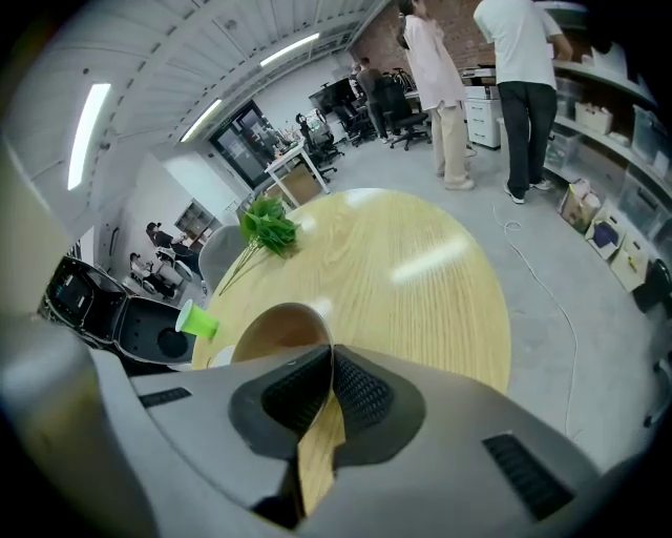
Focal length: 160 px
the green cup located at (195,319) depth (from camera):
255 millimetres
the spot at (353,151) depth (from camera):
3088 millimetres
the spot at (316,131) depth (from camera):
2767 millimetres
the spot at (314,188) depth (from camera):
2301 millimetres
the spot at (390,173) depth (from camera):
1793 millimetres
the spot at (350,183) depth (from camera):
2126 millimetres
